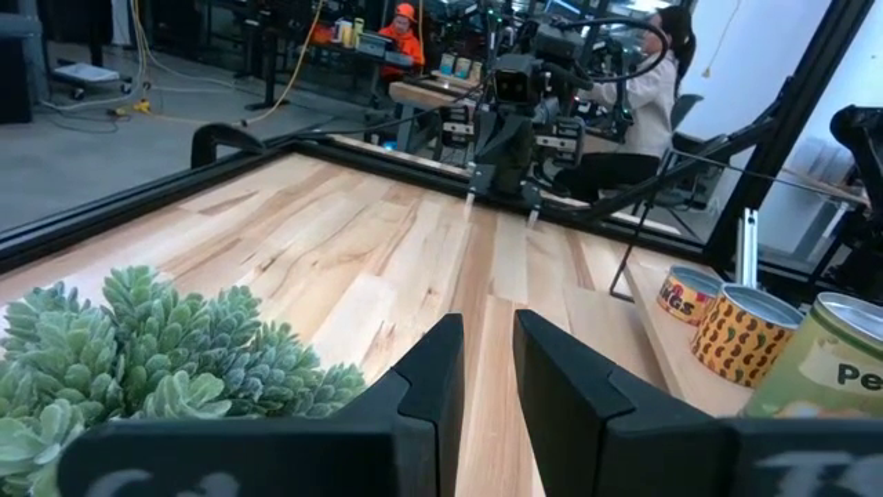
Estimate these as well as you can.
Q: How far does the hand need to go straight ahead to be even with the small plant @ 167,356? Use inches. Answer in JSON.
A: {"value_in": 0.6}
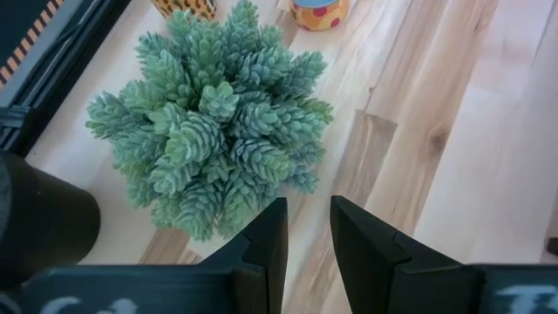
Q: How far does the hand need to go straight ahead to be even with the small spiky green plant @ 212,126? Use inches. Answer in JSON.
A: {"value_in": 1.7}
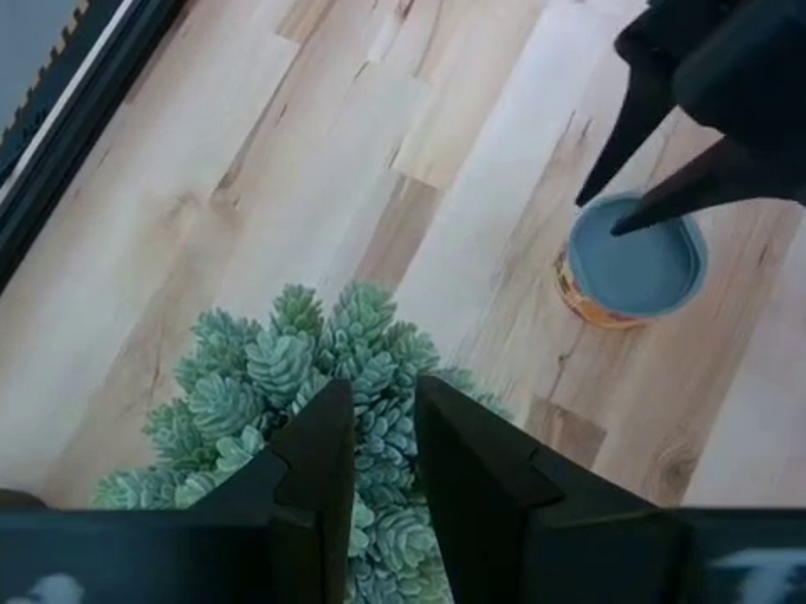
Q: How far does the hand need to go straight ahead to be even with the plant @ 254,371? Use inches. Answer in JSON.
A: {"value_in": 2.5}
